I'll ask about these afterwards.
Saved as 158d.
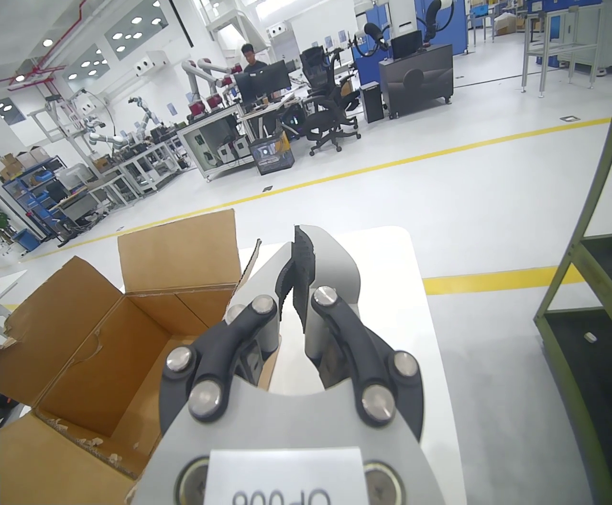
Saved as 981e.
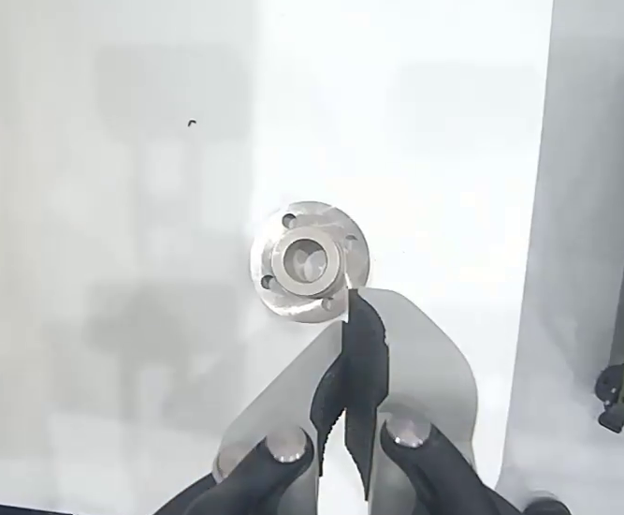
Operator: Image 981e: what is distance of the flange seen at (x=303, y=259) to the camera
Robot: ~211 millimetres
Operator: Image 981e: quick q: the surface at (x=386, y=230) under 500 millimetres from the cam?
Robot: yes
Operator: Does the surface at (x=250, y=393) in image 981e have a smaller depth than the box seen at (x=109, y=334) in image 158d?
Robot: yes
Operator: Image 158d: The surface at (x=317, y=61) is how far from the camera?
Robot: ~2812 millimetres
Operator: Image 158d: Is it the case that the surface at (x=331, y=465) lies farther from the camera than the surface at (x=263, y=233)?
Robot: no
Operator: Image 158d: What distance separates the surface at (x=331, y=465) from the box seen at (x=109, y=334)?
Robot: ~551 millimetres
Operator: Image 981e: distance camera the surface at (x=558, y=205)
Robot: ~834 millimetres
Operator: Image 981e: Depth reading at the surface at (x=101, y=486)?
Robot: ~225 millimetres
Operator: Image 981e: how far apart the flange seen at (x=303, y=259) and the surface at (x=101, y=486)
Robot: ~158 millimetres
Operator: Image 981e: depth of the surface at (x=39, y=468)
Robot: ~230 millimetres
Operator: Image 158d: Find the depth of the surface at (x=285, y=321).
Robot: ~477 millimetres
